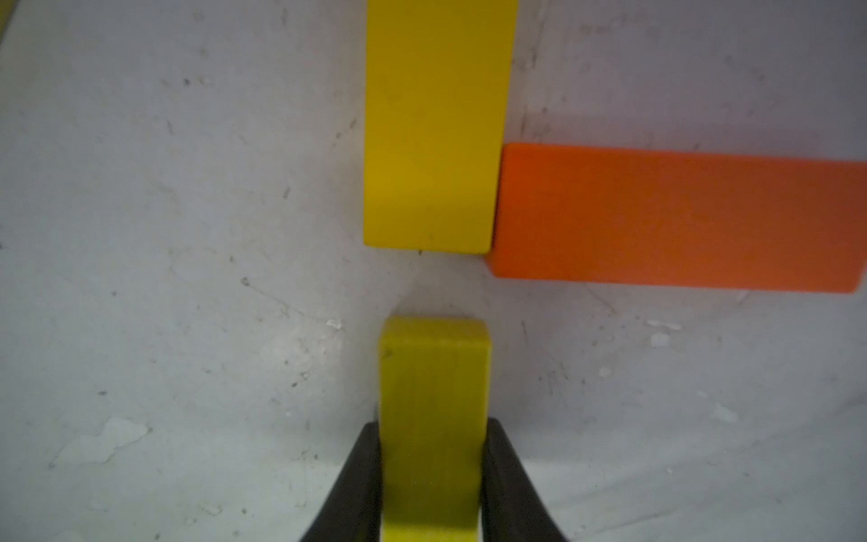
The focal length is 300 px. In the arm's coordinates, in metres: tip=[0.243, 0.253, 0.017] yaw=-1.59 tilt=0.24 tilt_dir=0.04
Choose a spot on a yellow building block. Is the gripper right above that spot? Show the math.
Yellow building block: pixel (434, 375)
Spot straight below the gripper: (430, 440)
Gap right in the image ≈ 0.000 m
Gap up in the image ≈ 0.029 m
Image right, in the arm's axes = (cos(yaw), sin(yaw)) = (cos(-1.59), sin(-1.59)) = (-0.019, -1.000)
Image up, in the arm's axes = (-sin(yaw), cos(yaw)) = (1.000, -0.019)
Move = gap right × image right + gap up × image up = 0.000 × (-0.019, -1.000) + 0.029 × (1.000, -0.019) = (0.029, -0.001) m
Target = tip + move = (0.243, 0.253) + (0.029, -0.001) = (0.272, 0.252) m
Length of the move = √(0.029² + (-0.001)²) = 0.029 m
Lined up (within 0.02 m)? 0.029 ≥ 0.02, so no
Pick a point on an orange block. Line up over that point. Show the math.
Orange block: pixel (679, 216)
Spot straight below the gripper: (430, 440)
Gap right in the image ≈ 0.057 m
Gap up in the image ≈ 0.066 m
Image right, in the arm's axes = (cos(yaw), sin(yaw)) = (cos(-1.59), sin(-1.59)) = (-0.019, -1.000)
Image up, in the arm's axes = (-sin(yaw), cos(yaw)) = (1.000, -0.019)
Move = gap right × image right + gap up × image up = 0.057 × (-0.019, -1.000) + 0.066 × (1.000, -0.019) = (0.065, -0.058) m
Target = tip + move = (0.243, 0.253) + (0.065, -0.058) = (0.308, 0.195) m
Length of the move = √(0.065² + (-0.058)²) = 0.087 m
Lined up before the move (within 0.02 m)? 0.087 ≥ 0.02, so no
